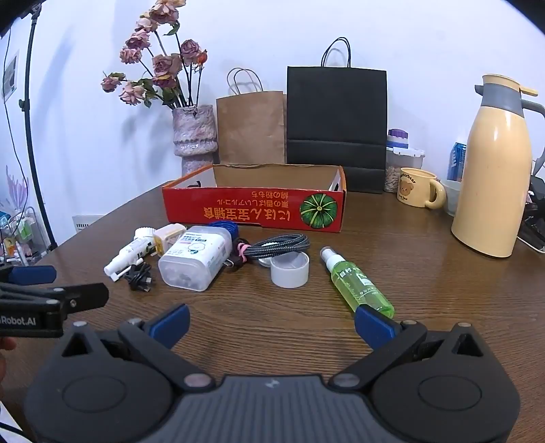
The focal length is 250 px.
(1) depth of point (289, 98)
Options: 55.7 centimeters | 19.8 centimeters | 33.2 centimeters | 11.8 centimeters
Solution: 55.7 centimeters
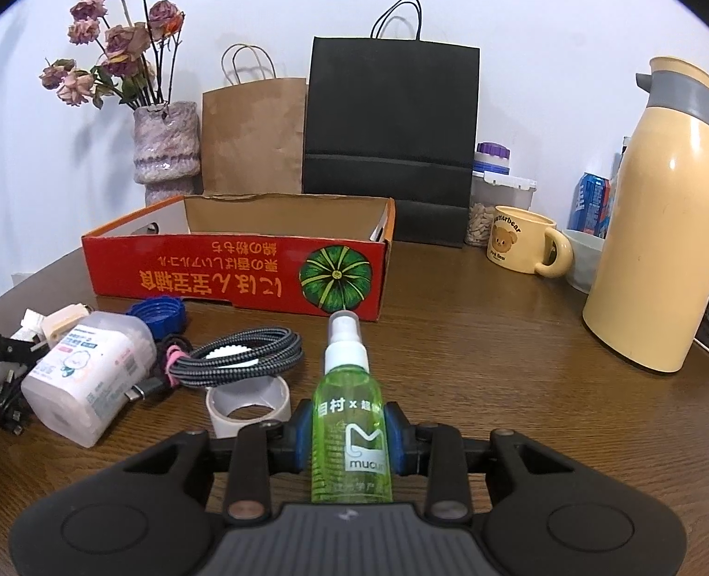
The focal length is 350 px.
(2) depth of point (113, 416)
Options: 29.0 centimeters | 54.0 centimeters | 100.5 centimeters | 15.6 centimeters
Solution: 15.6 centimeters
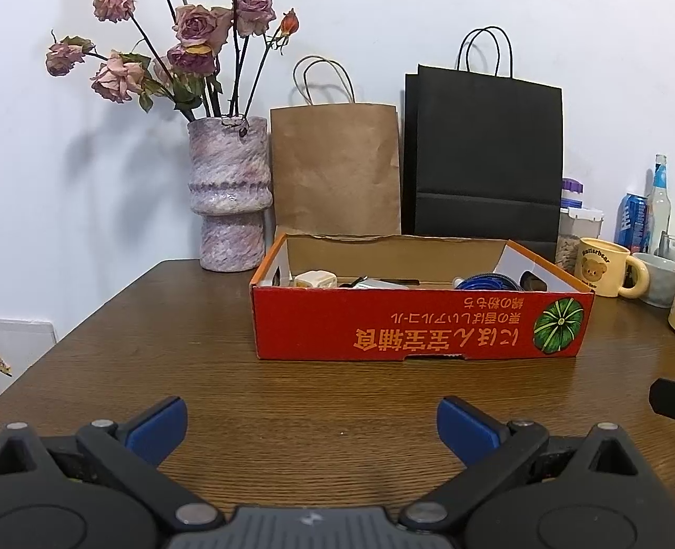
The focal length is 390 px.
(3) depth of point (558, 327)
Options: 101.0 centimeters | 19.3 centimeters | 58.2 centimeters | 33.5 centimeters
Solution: 33.5 centimeters
